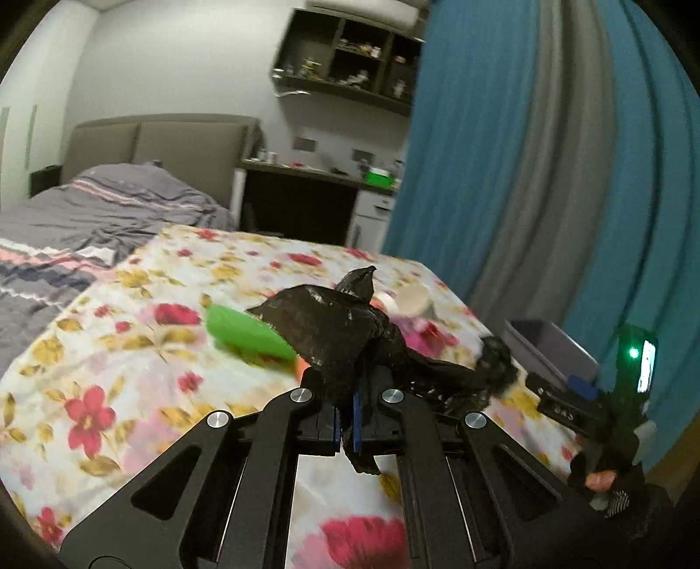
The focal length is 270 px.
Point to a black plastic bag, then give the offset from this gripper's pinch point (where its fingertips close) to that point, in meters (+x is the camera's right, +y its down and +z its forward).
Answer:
(337, 333), offset (-0.004, -0.013, -0.027)

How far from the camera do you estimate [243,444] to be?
0.210ft

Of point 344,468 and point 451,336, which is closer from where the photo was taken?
point 344,468

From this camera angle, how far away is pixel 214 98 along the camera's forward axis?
1459 mm

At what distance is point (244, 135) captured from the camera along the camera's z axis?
1.502 m

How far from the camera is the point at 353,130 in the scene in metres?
1.812

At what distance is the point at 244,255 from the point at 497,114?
3.034ft

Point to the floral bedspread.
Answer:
[110, 350]

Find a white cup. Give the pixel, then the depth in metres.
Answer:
(414,300), 0.393 metres

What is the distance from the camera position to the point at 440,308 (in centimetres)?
56.2

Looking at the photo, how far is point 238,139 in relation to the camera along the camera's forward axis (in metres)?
1.471

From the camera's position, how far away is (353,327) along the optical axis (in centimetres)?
10.7

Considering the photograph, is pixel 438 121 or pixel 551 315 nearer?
pixel 551 315

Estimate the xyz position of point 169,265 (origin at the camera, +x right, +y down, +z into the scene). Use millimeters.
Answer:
(-353, -27, 446)

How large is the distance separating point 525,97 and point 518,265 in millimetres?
528

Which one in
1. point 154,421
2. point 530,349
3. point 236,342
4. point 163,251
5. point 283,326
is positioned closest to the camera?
point 283,326

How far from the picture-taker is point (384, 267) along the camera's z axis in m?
0.720

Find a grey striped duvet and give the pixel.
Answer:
(66,219)

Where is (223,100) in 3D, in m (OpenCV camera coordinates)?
(-0.914, -1.323, 1.486)

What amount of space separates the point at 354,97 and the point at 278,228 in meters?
1.108

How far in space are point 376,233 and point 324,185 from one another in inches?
17.23
